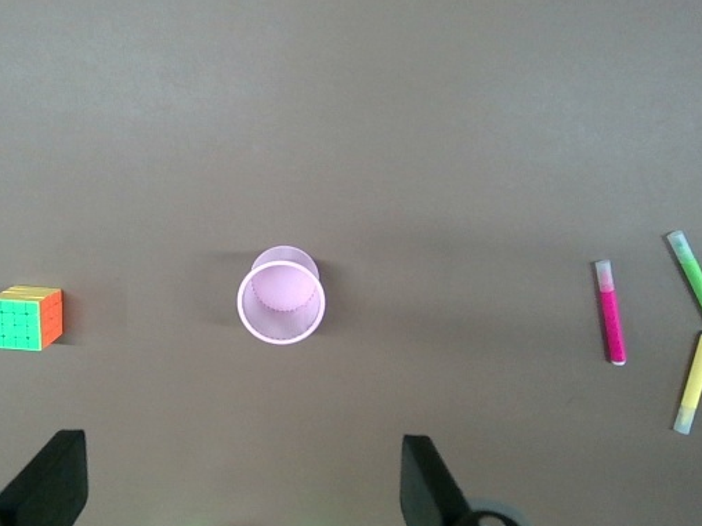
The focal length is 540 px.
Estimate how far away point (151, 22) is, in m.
0.59
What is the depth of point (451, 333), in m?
0.65
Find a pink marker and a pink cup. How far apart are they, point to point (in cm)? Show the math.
Pink marker: at (603, 267), depth ≈ 62.1 cm
Pink cup: at (281, 297), depth ≈ 64.3 cm
Gap in the image plane ≈ 37.8 cm
Depth gap = 64.3 - 62.1 = 2.2 cm
Straight-line distance = √(gap in the image plane² + depth gap²) = √(37.8² + 2.2²) = 37.9 cm
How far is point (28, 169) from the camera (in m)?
0.63
